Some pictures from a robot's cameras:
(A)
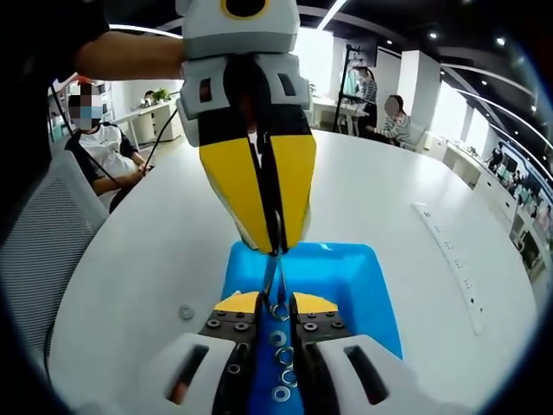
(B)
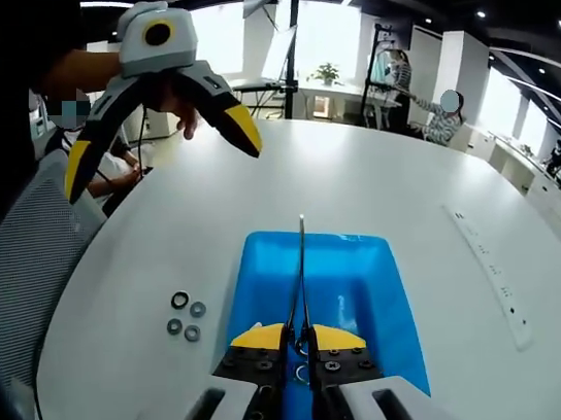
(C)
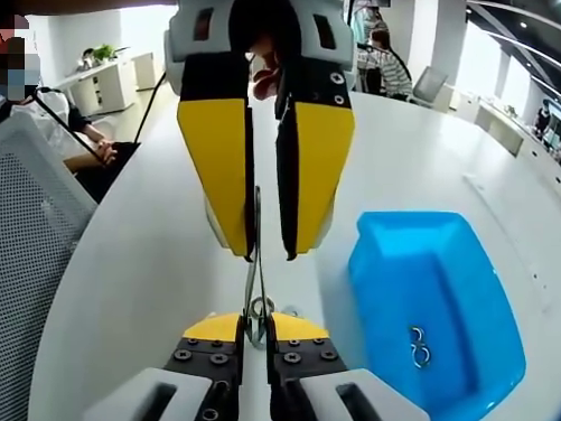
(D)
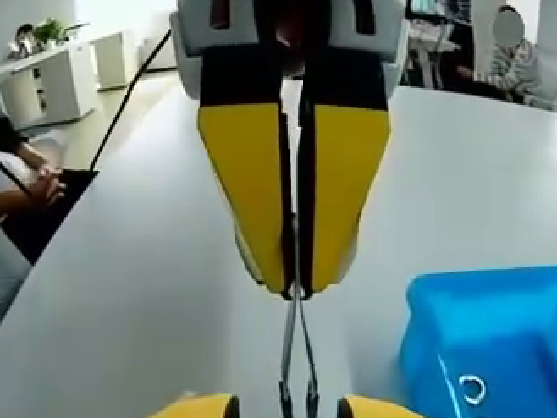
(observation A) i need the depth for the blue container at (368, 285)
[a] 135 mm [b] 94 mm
[a]

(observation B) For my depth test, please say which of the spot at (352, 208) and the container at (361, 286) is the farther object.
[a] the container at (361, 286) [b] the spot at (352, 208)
[b]

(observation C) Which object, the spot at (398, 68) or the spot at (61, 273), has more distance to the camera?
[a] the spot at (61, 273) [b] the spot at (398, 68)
[b]

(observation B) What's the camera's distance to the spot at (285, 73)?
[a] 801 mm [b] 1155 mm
[a]

